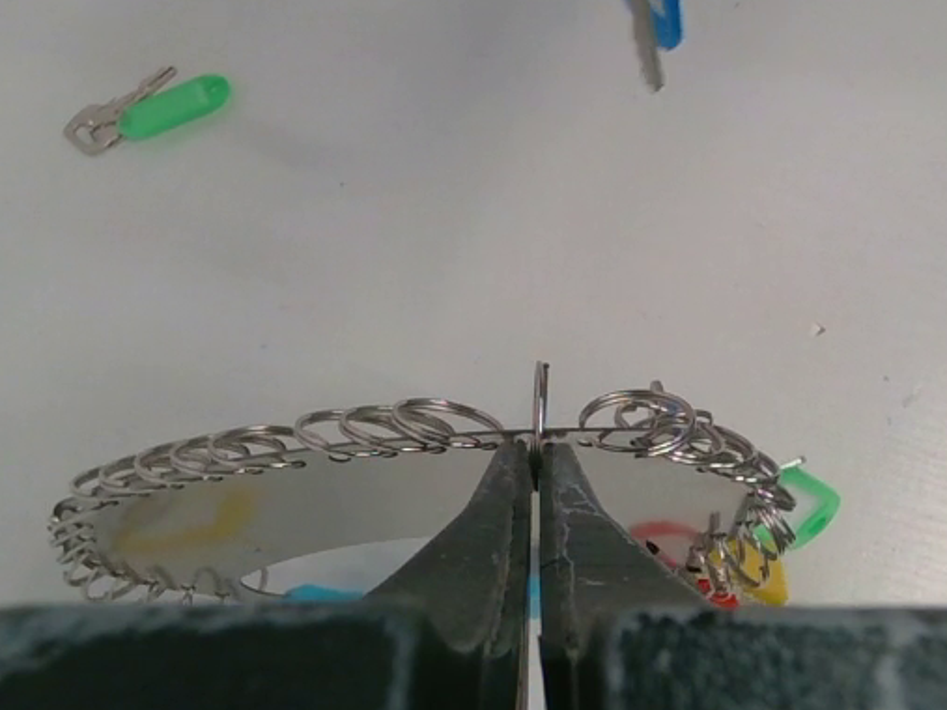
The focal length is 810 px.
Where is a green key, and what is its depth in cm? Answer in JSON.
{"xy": [197, 98], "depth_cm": 33.6}
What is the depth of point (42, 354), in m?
0.30
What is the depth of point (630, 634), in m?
0.03
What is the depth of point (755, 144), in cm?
31.7
